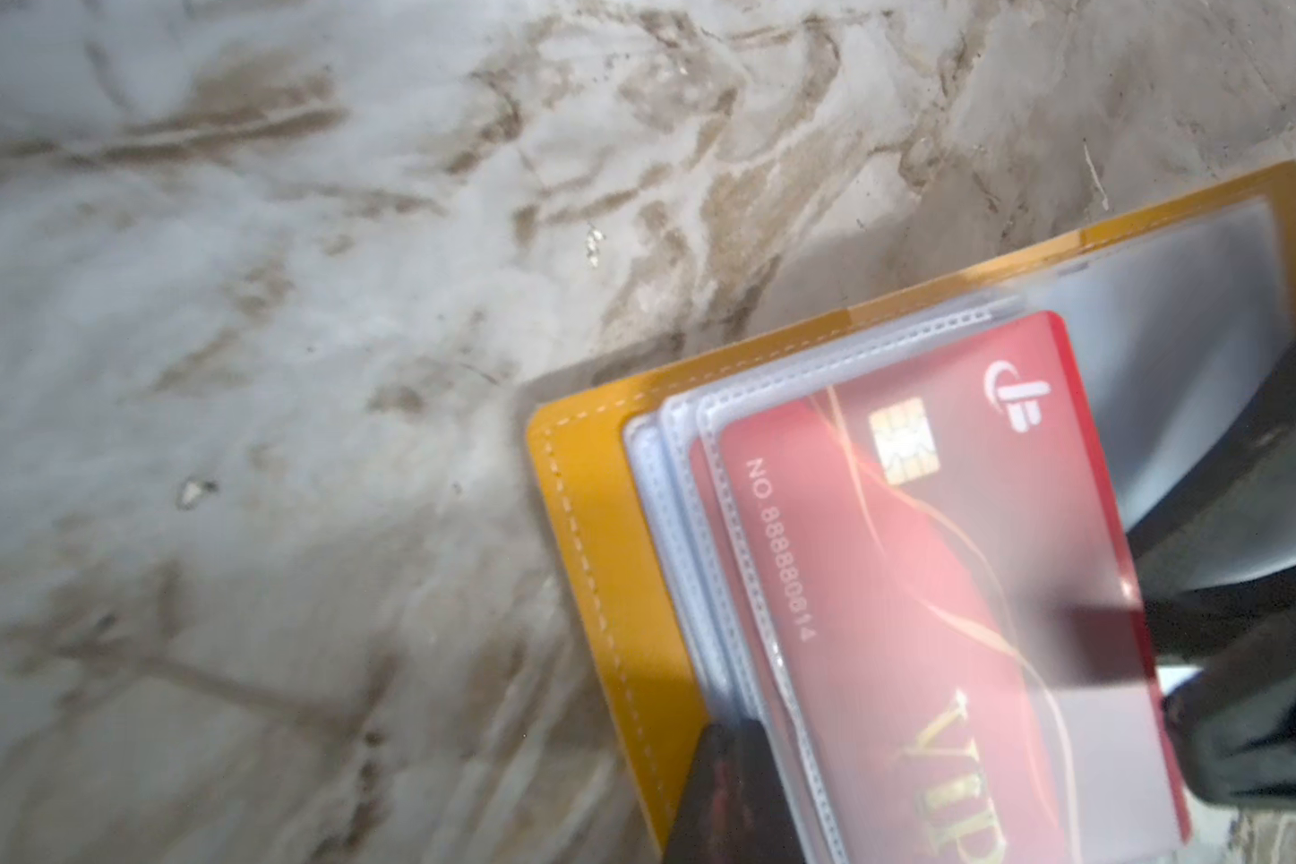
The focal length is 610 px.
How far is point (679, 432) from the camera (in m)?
0.086
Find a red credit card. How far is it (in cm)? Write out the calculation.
Position in the image: (923, 490)
Opposite edges: (792, 687), (1134, 580)
Span in pixels = sqrt((1134 - 792)^2 + (687 - 580)^2) = 358 px
Physical span ≈ 5.2 cm
Distance from the camera = focal length * physical span / span in pixels = 610 * 5.2 / 358 = 8.9 cm
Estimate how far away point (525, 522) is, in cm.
9.3
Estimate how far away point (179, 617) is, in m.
0.075
